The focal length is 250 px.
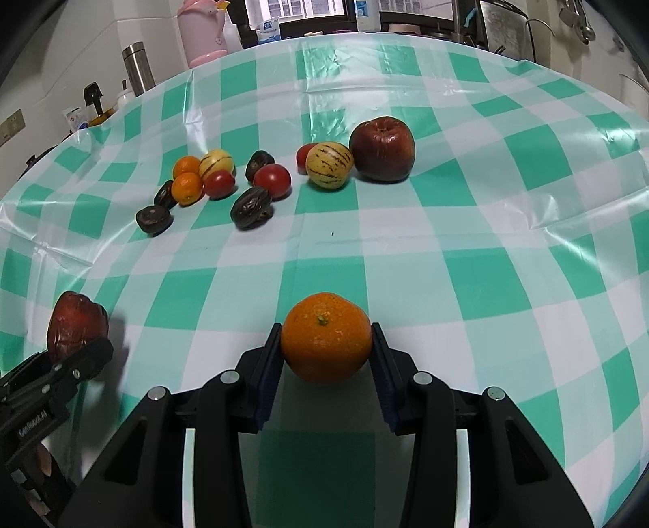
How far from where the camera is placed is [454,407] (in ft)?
0.19

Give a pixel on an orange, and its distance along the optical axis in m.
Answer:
(326,337), 0.094 m

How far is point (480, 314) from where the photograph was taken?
13.0 centimetres

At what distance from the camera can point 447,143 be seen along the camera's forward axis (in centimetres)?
21.0

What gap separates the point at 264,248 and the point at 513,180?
231mm

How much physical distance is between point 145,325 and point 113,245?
0.18 meters

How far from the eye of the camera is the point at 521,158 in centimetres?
16.0

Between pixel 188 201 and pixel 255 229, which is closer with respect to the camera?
pixel 255 229

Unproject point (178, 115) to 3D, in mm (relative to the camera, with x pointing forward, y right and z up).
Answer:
(274, -222, 230)

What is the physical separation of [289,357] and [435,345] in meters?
0.08

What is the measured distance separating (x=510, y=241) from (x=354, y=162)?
0.16 metres

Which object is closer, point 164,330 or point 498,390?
point 498,390

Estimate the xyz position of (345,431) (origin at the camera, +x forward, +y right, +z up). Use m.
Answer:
(0.100, 0.010, -0.079)

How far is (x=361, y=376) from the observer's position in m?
0.12

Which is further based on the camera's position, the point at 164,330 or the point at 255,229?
the point at 255,229

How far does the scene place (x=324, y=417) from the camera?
0.11 m

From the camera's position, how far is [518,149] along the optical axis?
0.521 ft

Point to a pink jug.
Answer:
(203, 31)

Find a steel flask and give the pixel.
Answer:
(138, 67)

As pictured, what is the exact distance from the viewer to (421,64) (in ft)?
0.79
